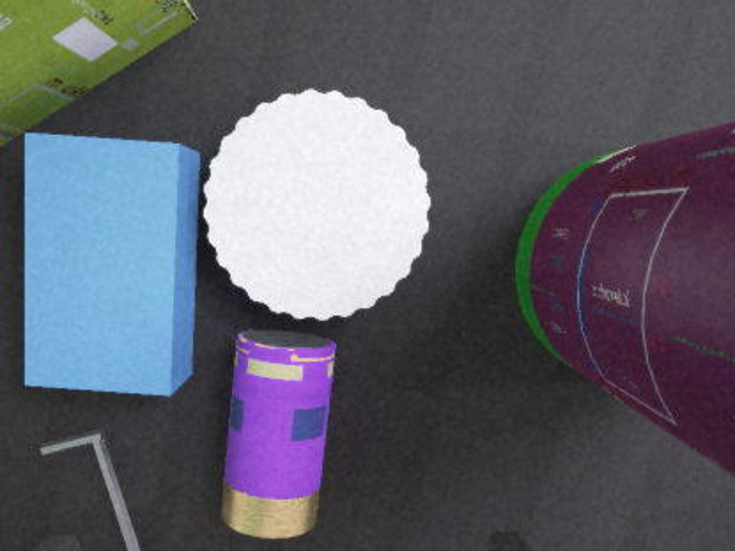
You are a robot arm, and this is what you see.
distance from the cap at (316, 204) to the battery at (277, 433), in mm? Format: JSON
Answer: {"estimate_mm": 58}
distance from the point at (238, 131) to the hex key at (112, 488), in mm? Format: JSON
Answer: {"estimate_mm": 107}
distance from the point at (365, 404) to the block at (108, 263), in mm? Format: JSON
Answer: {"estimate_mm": 80}
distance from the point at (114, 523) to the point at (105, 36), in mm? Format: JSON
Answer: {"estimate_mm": 134}
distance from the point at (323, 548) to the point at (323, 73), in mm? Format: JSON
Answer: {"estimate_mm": 135}
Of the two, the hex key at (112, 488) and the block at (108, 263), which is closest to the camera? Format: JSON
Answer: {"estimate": "block"}
